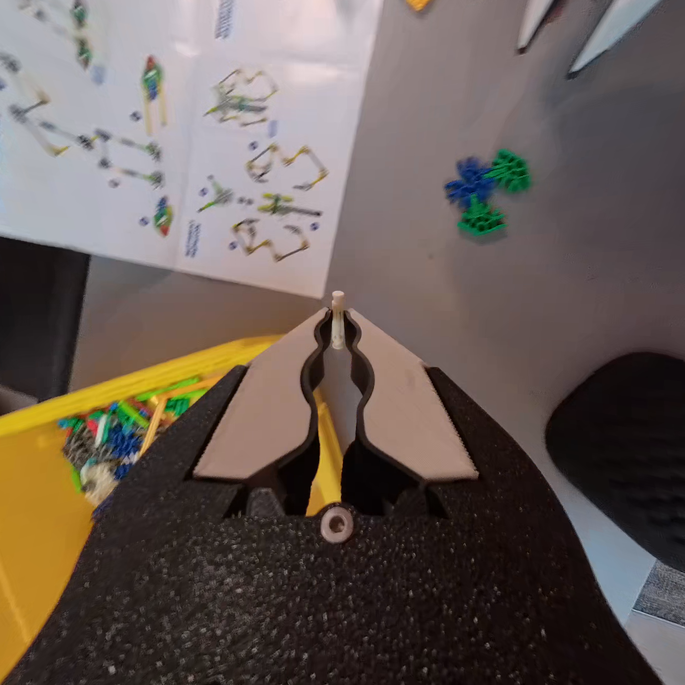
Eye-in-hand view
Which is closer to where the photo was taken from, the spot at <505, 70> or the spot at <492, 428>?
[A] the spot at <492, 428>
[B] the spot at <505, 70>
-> [A]
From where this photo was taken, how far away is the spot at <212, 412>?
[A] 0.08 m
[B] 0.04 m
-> [A]
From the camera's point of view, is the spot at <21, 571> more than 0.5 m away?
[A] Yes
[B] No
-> [B]
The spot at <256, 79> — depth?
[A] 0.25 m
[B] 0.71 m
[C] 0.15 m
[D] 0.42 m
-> [A]
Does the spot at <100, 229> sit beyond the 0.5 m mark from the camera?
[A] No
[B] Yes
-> [A]
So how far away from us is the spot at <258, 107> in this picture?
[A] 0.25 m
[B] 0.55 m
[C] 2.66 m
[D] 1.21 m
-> [A]
